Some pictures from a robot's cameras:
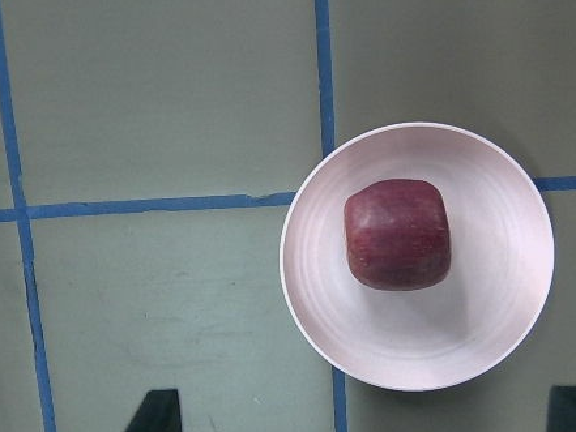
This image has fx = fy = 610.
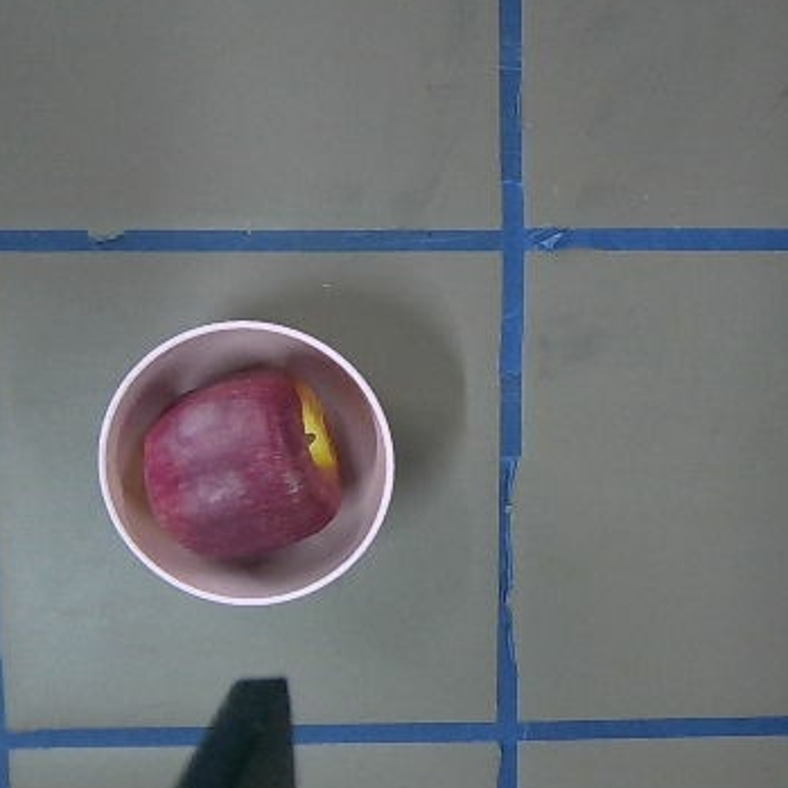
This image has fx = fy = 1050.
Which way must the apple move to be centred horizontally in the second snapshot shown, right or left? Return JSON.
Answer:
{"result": "right"}
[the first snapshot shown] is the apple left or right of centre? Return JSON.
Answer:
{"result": "right"}
